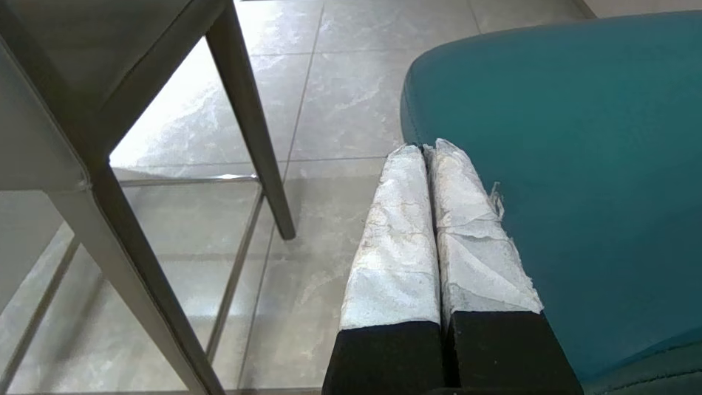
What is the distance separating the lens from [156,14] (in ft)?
1.844

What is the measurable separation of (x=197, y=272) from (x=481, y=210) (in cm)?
100.7

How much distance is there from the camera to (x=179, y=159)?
134.6 cm

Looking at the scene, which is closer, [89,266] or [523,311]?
[523,311]

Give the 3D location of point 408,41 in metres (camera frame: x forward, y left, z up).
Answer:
(1.731, -0.215, 0.573)

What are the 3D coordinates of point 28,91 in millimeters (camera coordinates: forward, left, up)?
(346, 224, 74)

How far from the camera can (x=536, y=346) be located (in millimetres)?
74

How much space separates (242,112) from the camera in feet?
2.686

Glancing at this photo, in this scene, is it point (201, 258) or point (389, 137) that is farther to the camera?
point (389, 137)

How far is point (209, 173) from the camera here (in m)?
1.287

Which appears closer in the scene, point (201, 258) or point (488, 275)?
point (488, 275)

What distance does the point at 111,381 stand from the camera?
0.874m

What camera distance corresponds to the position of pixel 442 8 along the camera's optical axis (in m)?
1.916

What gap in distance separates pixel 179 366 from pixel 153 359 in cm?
33.3

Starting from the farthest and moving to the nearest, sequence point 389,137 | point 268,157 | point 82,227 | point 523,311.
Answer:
1. point 389,137
2. point 268,157
3. point 82,227
4. point 523,311

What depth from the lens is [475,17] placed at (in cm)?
182.2

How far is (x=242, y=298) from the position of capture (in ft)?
3.215

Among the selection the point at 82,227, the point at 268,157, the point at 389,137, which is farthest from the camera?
the point at 389,137

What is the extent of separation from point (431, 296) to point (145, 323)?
0.534 m

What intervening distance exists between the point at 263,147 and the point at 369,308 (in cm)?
82.2

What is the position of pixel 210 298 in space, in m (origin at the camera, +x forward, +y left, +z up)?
(0.987, 0.277, -0.202)

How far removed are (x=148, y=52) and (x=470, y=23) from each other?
5.083ft

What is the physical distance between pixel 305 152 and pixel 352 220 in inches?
11.61
